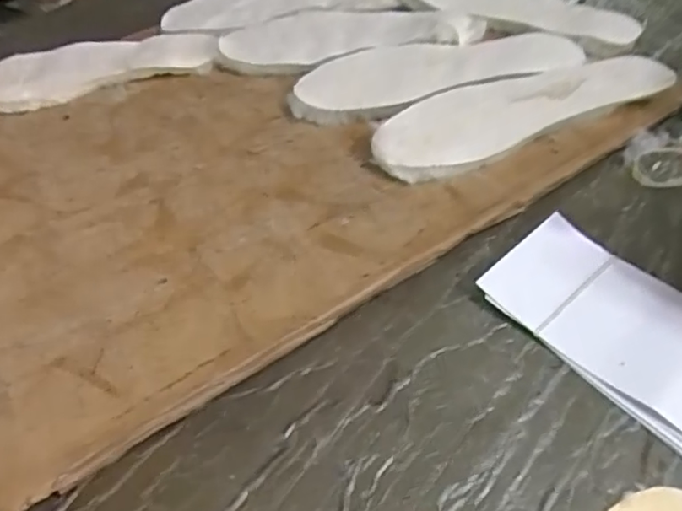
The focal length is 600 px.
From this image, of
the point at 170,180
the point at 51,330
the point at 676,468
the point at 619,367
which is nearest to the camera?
the point at 676,468

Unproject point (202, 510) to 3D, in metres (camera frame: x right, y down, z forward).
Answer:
(-0.078, 0.144, 0.338)

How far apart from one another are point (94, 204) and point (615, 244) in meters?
0.413

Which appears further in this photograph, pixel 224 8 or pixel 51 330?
pixel 224 8

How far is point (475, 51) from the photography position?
59.1 cm

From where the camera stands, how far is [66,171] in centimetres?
53.0

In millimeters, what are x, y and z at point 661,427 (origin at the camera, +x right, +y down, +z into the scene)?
(183, 98, 343)

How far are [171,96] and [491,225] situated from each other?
35.4 cm

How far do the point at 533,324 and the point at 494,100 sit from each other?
0.229 metres

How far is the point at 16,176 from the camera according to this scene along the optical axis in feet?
1.749

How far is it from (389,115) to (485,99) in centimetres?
8.7

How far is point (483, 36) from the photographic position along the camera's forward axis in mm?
612

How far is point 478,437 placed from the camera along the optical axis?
0.351m

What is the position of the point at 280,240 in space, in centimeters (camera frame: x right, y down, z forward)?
(-4.7, -1.1, 46.3)

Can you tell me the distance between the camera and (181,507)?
0.340 metres

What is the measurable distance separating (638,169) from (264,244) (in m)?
0.306

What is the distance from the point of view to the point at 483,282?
409mm

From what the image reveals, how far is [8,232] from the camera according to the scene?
1.601 feet

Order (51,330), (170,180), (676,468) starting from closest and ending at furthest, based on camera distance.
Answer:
(676,468)
(51,330)
(170,180)

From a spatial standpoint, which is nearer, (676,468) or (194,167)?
(676,468)

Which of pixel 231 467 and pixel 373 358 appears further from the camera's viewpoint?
pixel 373 358

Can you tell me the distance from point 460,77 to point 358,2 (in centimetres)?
18.3

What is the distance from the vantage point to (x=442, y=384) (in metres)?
0.377
